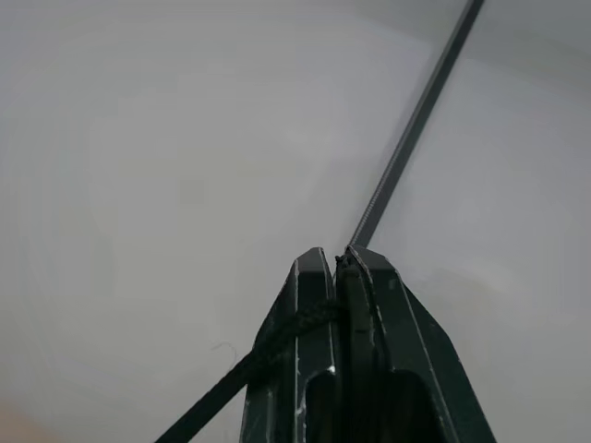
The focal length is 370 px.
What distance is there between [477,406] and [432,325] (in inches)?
0.57

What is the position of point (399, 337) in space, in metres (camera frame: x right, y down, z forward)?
(0.019, 0.020, 0.062)

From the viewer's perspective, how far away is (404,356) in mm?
59

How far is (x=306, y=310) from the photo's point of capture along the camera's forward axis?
6.8cm

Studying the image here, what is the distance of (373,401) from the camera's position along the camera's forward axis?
60 mm

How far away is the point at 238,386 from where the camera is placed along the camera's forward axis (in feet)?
0.204

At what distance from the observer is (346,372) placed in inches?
2.44

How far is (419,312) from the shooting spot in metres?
0.068

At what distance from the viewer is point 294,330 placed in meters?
0.064

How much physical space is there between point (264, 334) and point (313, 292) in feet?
0.042

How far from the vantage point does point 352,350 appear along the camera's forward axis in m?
0.062

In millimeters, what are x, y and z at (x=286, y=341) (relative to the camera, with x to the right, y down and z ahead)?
(-1, 21, 63)

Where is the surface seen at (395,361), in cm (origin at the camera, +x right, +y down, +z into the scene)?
(1.7, 2.2, 5.8)

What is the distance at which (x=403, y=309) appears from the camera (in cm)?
6.8
